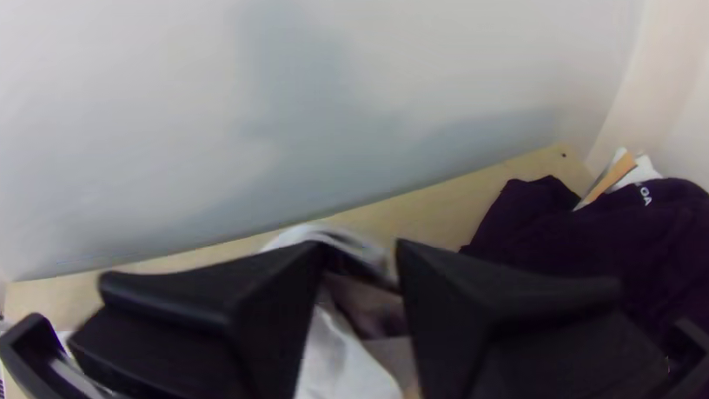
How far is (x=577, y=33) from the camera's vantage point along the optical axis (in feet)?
0.887

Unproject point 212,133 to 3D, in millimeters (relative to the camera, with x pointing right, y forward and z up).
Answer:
(-139, 262, 61)

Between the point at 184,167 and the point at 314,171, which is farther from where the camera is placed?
the point at 314,171

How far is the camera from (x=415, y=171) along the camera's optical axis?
0.389 meters

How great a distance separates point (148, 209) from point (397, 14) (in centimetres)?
35.4

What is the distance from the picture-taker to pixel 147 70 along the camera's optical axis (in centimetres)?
19.0

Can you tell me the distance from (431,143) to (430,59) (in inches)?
4.60

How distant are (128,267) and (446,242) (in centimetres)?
40.4

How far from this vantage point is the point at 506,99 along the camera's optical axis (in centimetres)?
33.4

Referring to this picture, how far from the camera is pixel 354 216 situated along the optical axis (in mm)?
315

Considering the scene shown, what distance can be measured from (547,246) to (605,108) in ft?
1.755

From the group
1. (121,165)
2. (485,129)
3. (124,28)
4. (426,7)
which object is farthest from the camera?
(485,129)

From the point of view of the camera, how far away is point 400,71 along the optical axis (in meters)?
0.268

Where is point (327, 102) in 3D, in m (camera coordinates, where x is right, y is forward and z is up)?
(-0.026, 0.274, 0.092)

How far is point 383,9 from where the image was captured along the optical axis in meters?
0.213

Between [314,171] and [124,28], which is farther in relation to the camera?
[314,171]

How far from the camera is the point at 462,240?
28.1 cm
